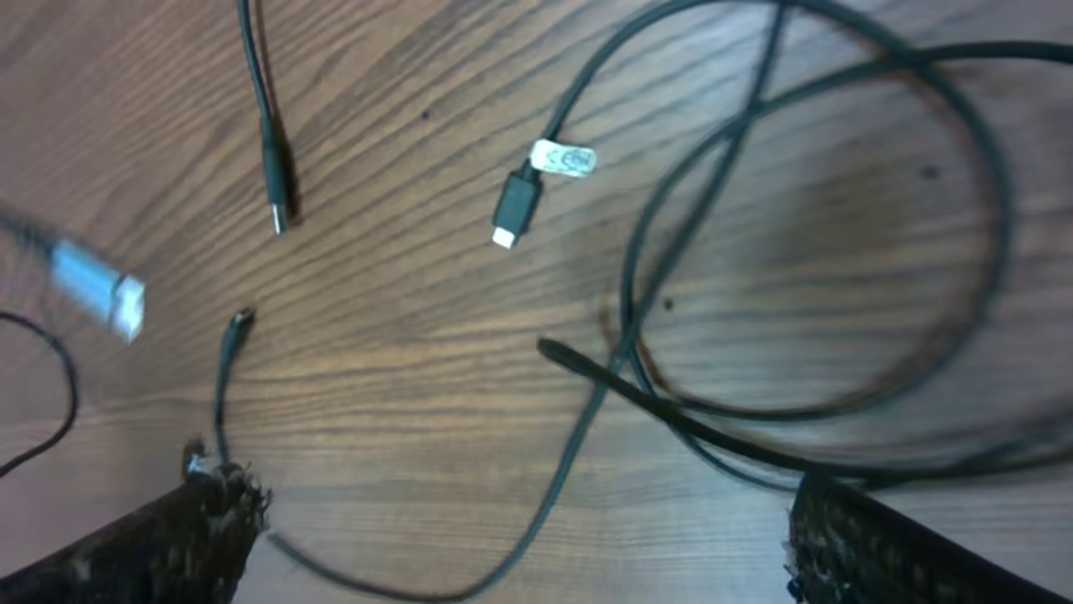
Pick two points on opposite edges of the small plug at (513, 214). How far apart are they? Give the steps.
Real size ≈ 3.1 cm
Endpoints: (501, 246), (531, 168)
Size in the image = sqrt((531 - 501)^2 + (246 - 168)^2) = 84 px
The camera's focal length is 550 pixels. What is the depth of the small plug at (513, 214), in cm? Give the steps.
Distance = focal length * real size / size in the image = 550 * 3.1 / 84 = 20.3 cm
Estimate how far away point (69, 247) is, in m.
0.33
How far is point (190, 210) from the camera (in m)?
0.28
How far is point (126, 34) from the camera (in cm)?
25.7
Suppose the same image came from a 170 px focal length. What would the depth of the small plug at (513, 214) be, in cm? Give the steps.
Distance = focal length * real size / size in the image = 170 * 3.1 / 84 = 6.3 cm
